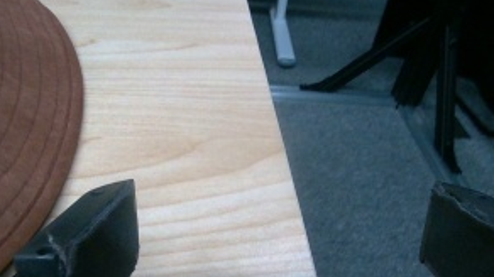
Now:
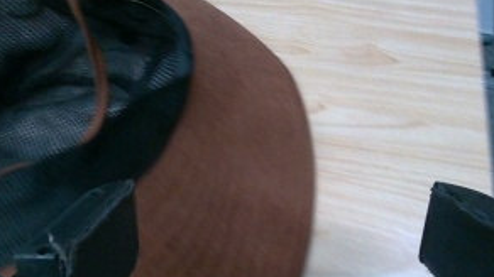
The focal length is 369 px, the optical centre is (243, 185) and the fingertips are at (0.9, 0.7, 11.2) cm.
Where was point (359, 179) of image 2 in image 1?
[134, 91]
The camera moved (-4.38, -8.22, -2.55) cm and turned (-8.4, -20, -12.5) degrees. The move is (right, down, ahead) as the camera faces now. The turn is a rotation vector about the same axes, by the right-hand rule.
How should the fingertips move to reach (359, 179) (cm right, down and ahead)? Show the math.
In image 1: (134, 91)
Lens distortion: small
With the camera's turn undone = (134, 91) rotated by (8.4, 20, 12.5) degrees = (292, 27)
Parallax in y = 27 - 179 = -152 px
Pixels from centre = 27 - 185 = -158 px
Depth = (focal length * move down - pixels from centre * move ahead) / parallax = (369 * (-8.22) - (-158) * (-2.55)) / (-152) = (-3033.18 - 402.9) / (-152) = -3436.08 / (-152) = 22.6 cm
Right of the camera = (x - centre x) * depth / focal length = (359 - 243) * 22.6 / 369 = 7.1 cm
Down from the camera = (y - centre y) * depth / focal length = (179 - 185) * 22.6 / 369 = -0.4 cm
From the fingertips = (right, down, depth) - fingertips = (7.1, -0.4, 22.6) - (0.9, 0.7, 11.2) = (6.2, -1.1, 11.4) cm
Is that point where the fingertips would close? no
